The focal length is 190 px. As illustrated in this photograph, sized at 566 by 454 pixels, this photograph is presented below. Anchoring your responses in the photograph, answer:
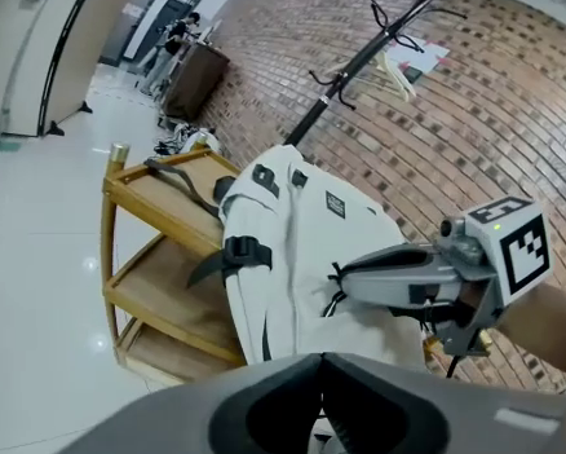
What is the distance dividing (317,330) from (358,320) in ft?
0.180

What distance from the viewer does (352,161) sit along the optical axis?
0.933m

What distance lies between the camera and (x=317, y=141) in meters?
1.094

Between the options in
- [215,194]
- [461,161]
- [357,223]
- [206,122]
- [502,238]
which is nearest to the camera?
[502,238]

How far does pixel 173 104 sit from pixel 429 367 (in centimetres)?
314.6

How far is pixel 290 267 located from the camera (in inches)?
8.19

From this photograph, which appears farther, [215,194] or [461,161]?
[461,161]

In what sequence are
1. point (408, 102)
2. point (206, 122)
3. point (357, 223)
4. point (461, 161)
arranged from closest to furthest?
point (357, 223), point (461, 161), point (408, 102), point (206, 122)

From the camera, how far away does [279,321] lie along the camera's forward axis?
0.565 ft

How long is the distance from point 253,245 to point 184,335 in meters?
0.263

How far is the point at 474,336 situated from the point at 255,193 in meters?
0.303

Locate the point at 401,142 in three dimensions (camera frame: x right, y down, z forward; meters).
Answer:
(0.515, -0.405, 0.771)

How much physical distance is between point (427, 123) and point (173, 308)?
1110mm

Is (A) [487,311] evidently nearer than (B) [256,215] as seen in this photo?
Yes

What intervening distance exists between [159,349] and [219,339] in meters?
0.368

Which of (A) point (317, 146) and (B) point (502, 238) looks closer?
(B) point (502, 238)

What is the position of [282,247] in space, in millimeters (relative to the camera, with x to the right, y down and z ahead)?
(-1, 24, 230)

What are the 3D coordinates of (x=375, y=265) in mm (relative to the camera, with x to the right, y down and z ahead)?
(92, 38, 178)

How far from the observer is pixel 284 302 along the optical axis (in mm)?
184

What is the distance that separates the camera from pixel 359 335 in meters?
0.183

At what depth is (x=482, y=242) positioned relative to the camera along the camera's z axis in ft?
0.354

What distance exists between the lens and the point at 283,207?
0.915 feet

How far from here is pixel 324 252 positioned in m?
0.217
